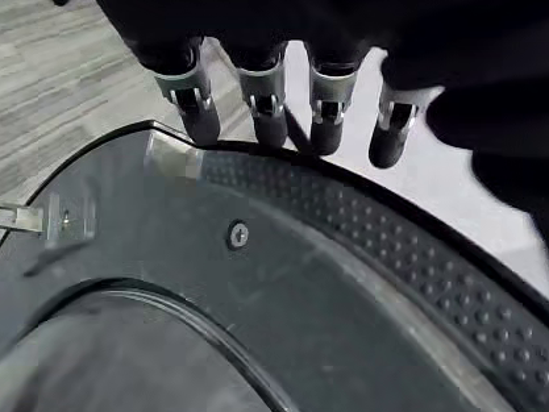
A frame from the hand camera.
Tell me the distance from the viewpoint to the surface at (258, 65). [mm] That's 138 mm.
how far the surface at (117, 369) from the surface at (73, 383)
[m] Roughly 0.019 m.
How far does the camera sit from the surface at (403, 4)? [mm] Close to 60 mm.
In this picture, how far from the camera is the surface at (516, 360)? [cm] Maybe 7.8 cm.
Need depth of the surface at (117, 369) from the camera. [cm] The camera is 14.8 cm from the surface at (117, 369).
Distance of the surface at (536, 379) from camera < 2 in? No.
